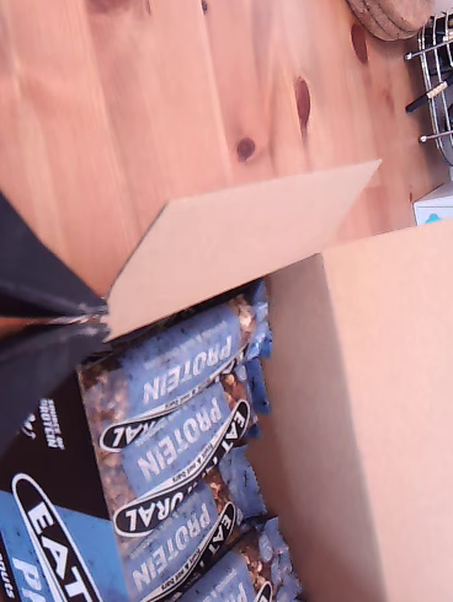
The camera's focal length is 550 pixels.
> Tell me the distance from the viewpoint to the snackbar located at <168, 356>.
8.9 in
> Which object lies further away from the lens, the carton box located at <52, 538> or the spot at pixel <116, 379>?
the spot at pixel <116, 379>
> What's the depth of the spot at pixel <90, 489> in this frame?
6.2 in
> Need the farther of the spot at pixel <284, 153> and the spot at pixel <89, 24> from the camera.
the spot at pixel <284, 153>
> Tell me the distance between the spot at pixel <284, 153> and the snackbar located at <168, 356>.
9.0 in
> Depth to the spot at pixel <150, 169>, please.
11.8 in
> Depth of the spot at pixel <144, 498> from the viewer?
8.8 in
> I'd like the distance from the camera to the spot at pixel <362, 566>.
11.0 in
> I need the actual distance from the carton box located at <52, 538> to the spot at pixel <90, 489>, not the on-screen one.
1.3 in
